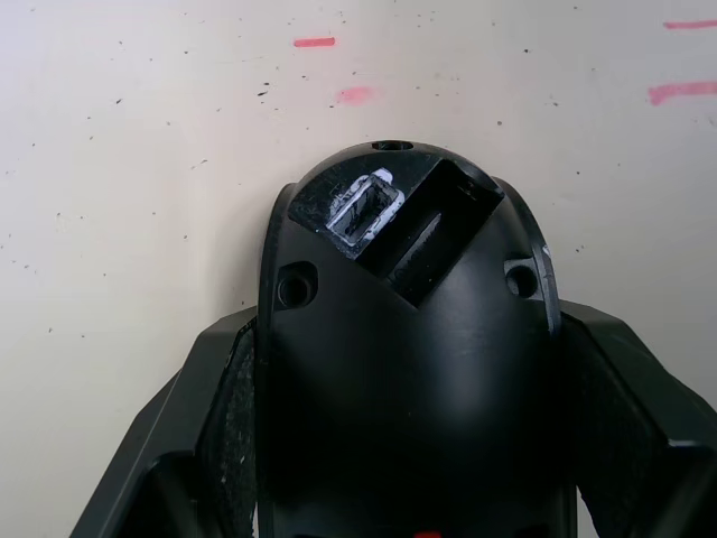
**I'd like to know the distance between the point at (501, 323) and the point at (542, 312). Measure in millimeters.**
About 9 millimeters apart.

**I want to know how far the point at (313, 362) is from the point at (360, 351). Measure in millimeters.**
Around 8 millimeters, point to point.

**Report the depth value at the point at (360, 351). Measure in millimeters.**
The camera is 76 millimeters from the point at (360, 351).

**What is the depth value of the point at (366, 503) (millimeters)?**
About 73 millimeters from the camera.

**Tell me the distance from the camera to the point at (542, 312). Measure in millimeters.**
80 millimeters, roughly.

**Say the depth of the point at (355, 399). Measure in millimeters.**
About 75 millimeters from the camera.

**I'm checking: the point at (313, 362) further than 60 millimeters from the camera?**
yes

